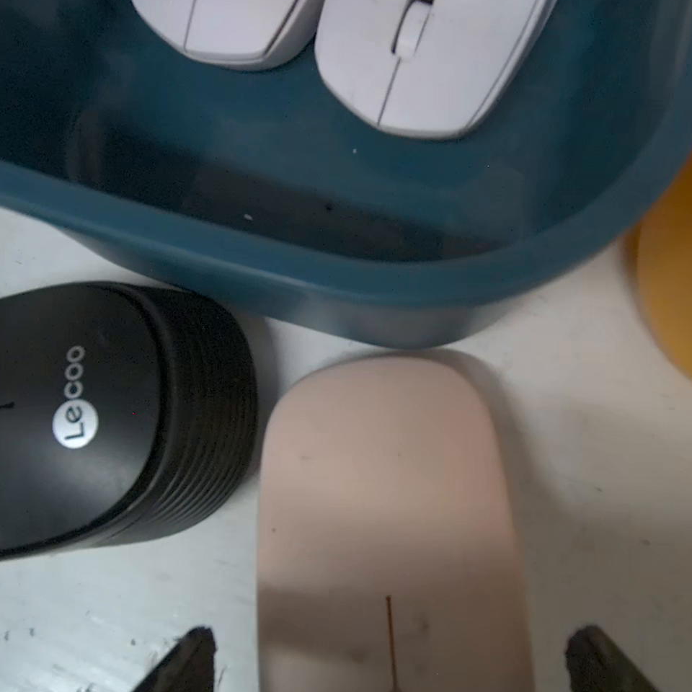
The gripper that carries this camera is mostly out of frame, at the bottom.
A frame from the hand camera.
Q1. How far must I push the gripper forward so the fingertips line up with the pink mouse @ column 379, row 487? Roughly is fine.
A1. 2 centimetres

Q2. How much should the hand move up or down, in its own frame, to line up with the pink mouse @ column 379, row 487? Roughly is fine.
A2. up 2 centimetres

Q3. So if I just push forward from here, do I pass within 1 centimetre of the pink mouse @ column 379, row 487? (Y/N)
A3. N

